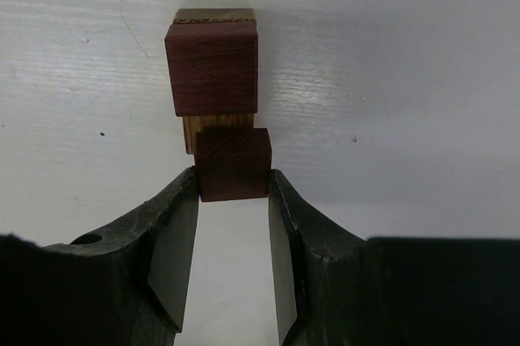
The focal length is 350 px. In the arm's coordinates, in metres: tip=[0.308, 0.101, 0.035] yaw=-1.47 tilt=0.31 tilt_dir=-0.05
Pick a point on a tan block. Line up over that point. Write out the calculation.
Tan block: pixel (191, 132)
Where the gripper would land: (233, 176)
Gap right in the picture ≈ -0.017 m
Gap up in the picture ≈ 0.018 m
Picture right, in the arm's axes = (cos(yaw), sin(yaw)) = (cos(-1.47), sin(-1.47)) = (0.101, -0.995)
Picture up, in the arm's axes = (-sin(yaw), cos(yaw)) = (0.995, 0.101)
Move = gap right × picture right + gap up × picture up = -0.017 × (0.101, -0.995) + 0.018 × (0.995, 0.101) = (0.016, 0.019) m
Target = tip + move = (0.308, 0.101) + (0.016, 0.019) = (0.324, 0.120) m
Length of the move = √(0.016² + 0.019²) = 0.025 m
Already lined up (within 0.02 m)? 0.025 ≥ 0.02, so no
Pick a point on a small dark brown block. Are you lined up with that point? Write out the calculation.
Small dark brown block: pixel (233, 162)
Where the gripper would land: (233, 176)
Gap right in the picture ≈ 0.001 m
Gap up in the picture ≈ 0.015 m
Picture right, in the arm's axes = (cos(yaw), sin(yaw)) = (cos(-1.47), sin(-1.47)) = (0.101, -0.995)
Picture up, in the arm's axes = (-sin(yaw), cos(yaw)) = (0.995, 0.101)
Move = gap right × picture right + gap up × picture up = 0.001 × (0.101, -0.995) + 0.015 × (0.995, 0.101) = (0.015, 0.001) m
Target = tip + move = (0.308, 0.101) + (0.015, 0.001) = (0.323, 0.102) m
Length of the move = √(0.015² + 0.001²) = 0.015 m
Lined up (within 0.02 m)? 0.015 < 0.02, so yes
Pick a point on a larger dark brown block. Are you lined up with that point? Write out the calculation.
Larger dark brown block: pixel (213, 67)
Where the gripper would land: (233, 176)
Gap right in the picture ≈ -0.006 m
Gap up in the picture ≈ 0.053 m
Picture right, in the arm's axes = (cos(yaw), sin(yaw)) = (cos(-1.47), sin(-1.47)) = (0.101, -0.995)
Picture up, in the arm's axes = (-sin(yaw), cos(yaw)) = (0.995, 0.101)
Move = gap right × picture right + gap up × picture up = -0.006 × (0.101, -0.995) + 0.053 × (0.995, 0.101) = (0.052, 0.011) m
Target = tip + move = (0.308, 0.101) + (0.052, 0.011) = (0.360, 0.112) m
Length of the move = √(0.052² + 0.011²) = 0.053 m
Lined up (within 0.02 m)? 0.053 ≥ 0.02, so no
